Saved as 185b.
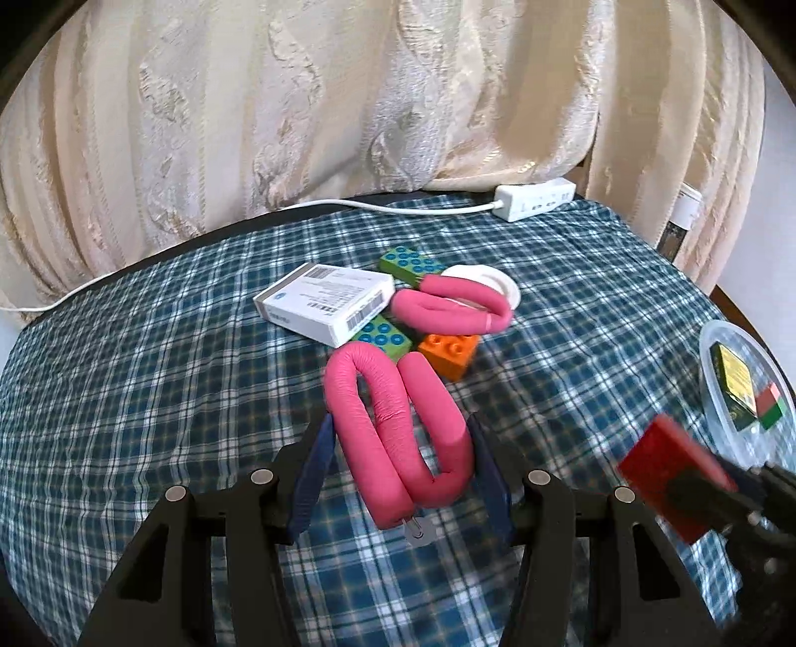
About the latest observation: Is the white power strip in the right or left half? right
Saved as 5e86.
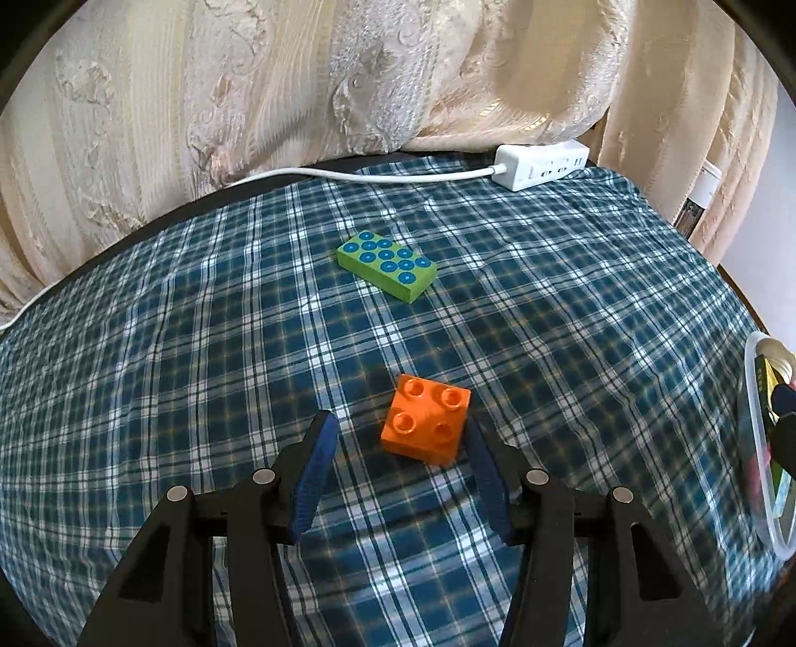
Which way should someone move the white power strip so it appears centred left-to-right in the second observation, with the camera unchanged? left
